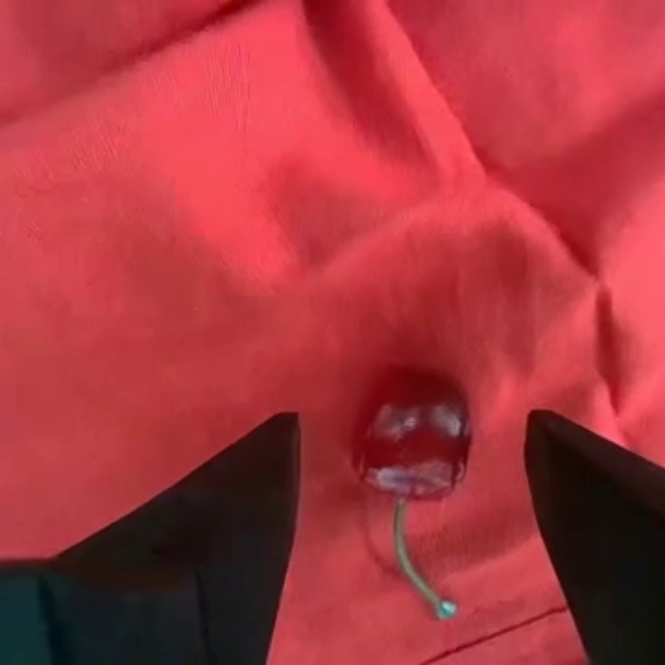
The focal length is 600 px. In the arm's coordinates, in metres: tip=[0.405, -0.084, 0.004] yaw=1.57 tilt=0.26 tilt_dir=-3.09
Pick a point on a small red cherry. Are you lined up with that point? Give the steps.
Small red cherry: at (412, 444)
Where the gripper would land: (422, 435)
Offset right in the image ~ -0.002 m
Offset up in the image ~ 0.000 m
Image right, in the arm's axes = (cos(yaw), sin(yaw)) = (cos(1.57), sin(1.57)) = (0.001, 1.000)
Image up, in the arm's axes = (-sin(yaw), cos(yaw)) = (-1.000, 0.001)
Move = offset right * image right + offset up * image up = -0.002 * (0.001, 1.000) + 0.000 * (-1.000, 0.001) = (0.000, -0.002) m
Target = tip + move = (0.405, -0.084) + (0.000, -0.002) = (0.405, -0.086) m
Distance to move = sqrt(0.000**2 + (-0.002)**2) = 0.002 m
Lined up (within 0.02 m)? 0.002 < 0.02, so yes
